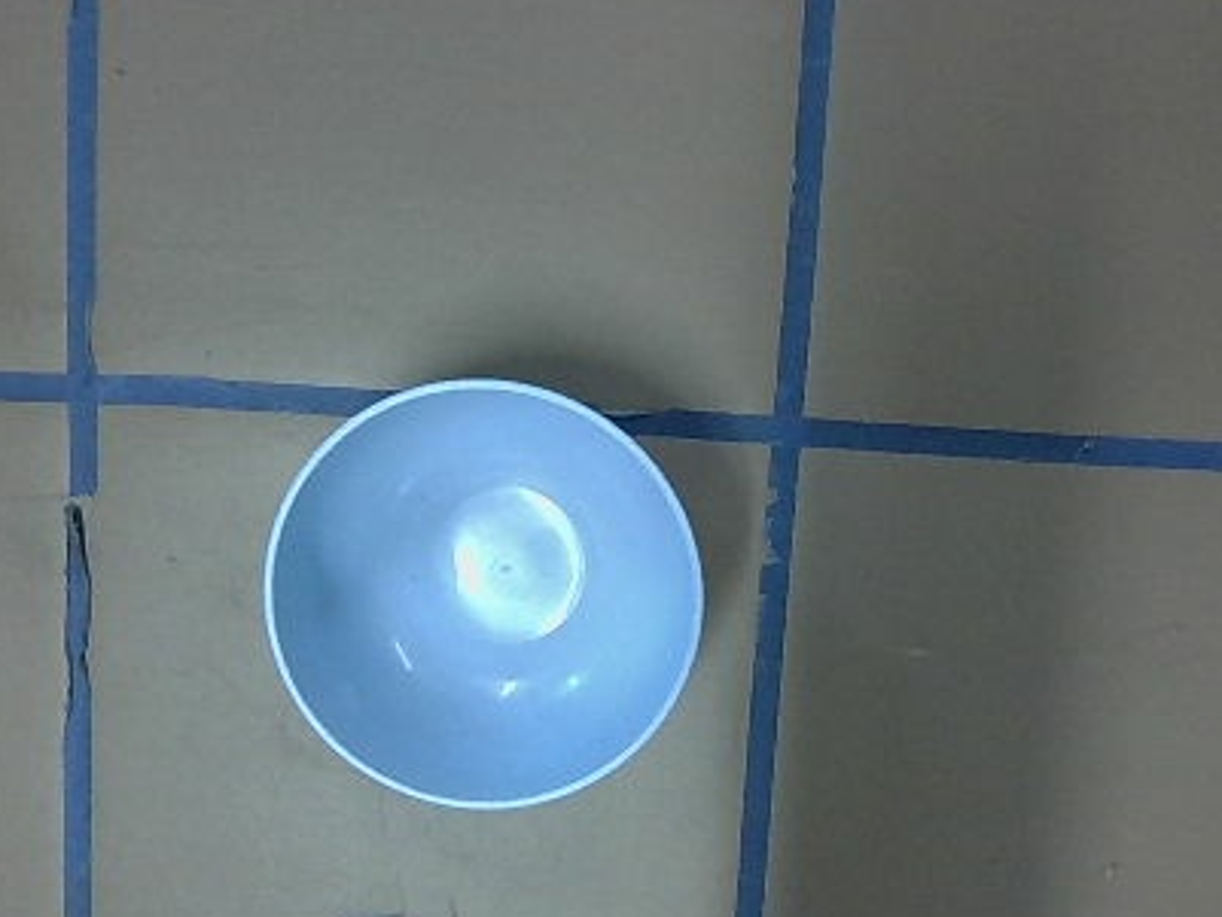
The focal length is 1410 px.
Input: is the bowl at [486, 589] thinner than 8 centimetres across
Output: No.
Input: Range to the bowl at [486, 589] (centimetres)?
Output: I'd estimate 48.3 centimetres.
